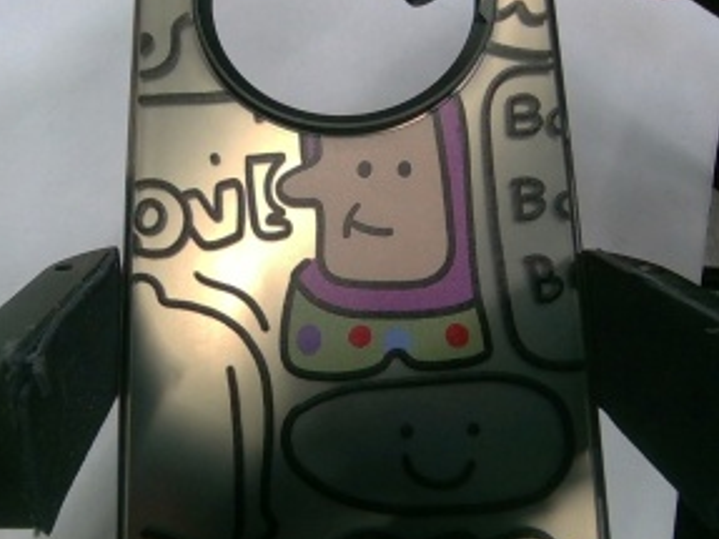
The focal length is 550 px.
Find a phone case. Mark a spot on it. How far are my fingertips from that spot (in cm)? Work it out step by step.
Where the fingertips would meet: at (339, 280), depth: about 11.2 cm
Phone case: at (359, 414), depth: about 8.5 cm
Ahead = object depth - fingertip depth = 8.5 - 11.2 = -2.7 cm
Right of the fingertips: about 0.1 cm
Down from the fingertips: about 2.1 cm
Straight-line distance = sqrt(ahead^2 + right^2 + down^2) = sqrt((-2.7)^2 + 0.1^2 + 2.1^2) = 3.4 cm
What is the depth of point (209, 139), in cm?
9.2
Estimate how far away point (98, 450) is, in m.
0.126
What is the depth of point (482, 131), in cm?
9.1
